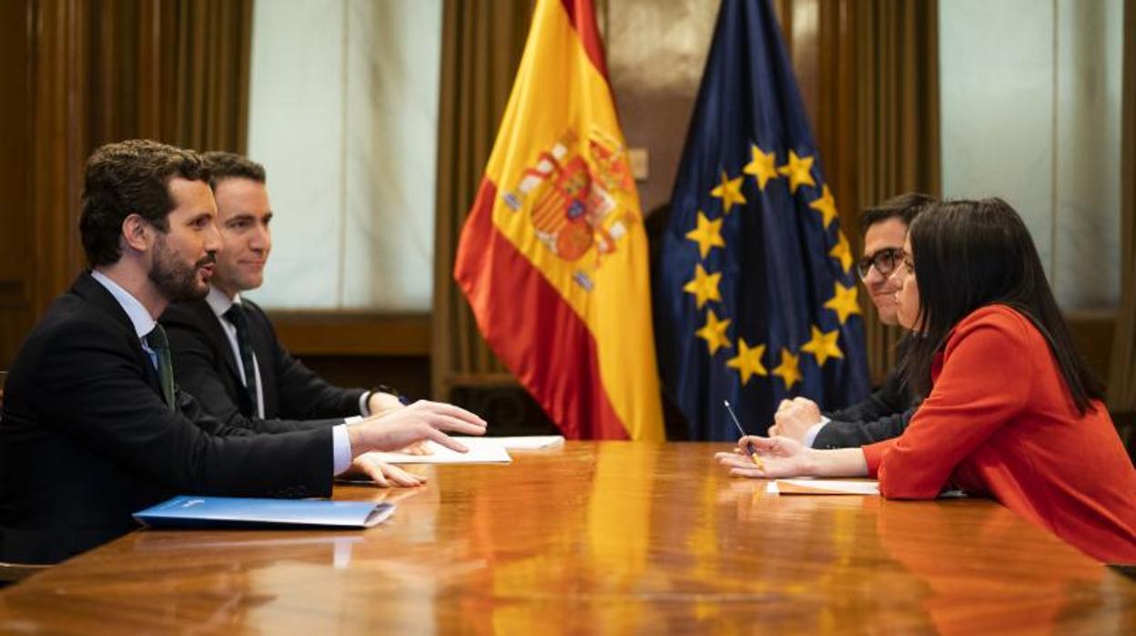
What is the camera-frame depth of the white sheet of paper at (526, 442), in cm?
326.0
